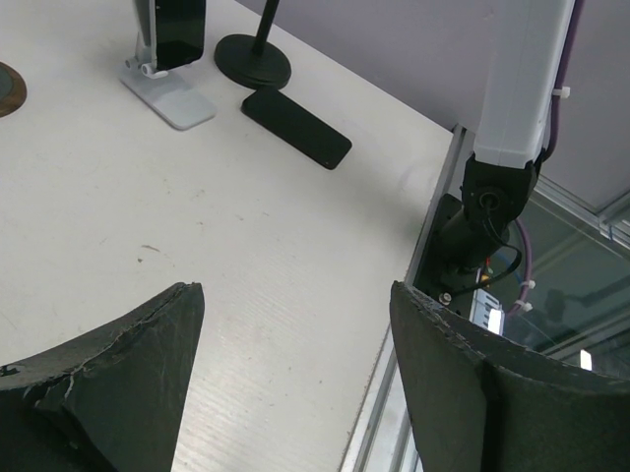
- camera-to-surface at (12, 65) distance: 44.5 centimetres.
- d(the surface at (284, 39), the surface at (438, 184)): 34.0 centimetres.
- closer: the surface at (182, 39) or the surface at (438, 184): The surface at (182, 39).
